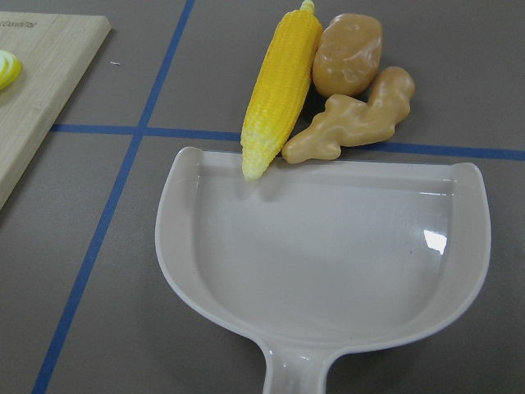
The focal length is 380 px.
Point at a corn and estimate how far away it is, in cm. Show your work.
Position in the image: (283, 82)
Opposite edges: (256, 82), (304, 99)
Apparent span = √((304 − 256)² + (99 − 82)²) = 51 px
Actual span ≈ 4.4 cm
Distance = focal length × actual span ÷ apparent span = 380 × 4.4 ÷ 51 = 32.8 cm
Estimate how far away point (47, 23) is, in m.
0.454
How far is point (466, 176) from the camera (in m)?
0.292
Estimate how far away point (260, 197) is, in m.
0.321
